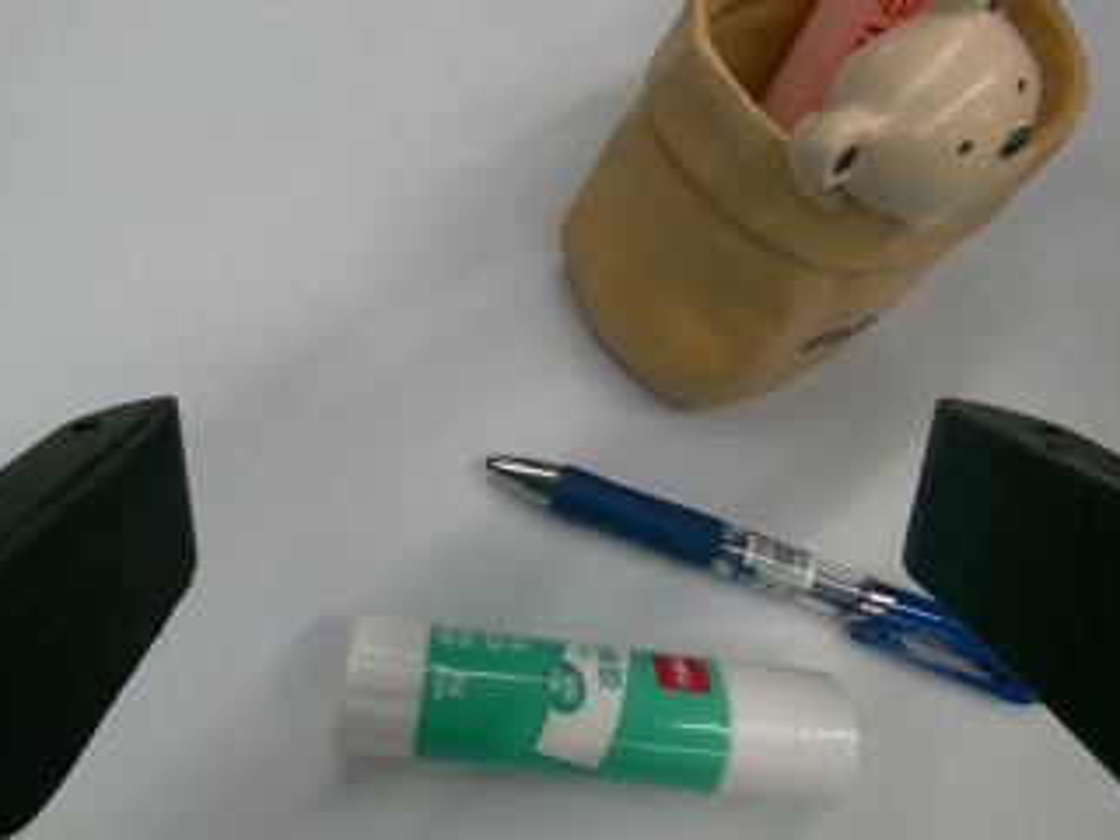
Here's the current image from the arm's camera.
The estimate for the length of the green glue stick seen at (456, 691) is 95 millimeters.
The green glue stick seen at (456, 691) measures 23 millimeters across.
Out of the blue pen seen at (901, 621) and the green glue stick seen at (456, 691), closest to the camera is the green glue stick.
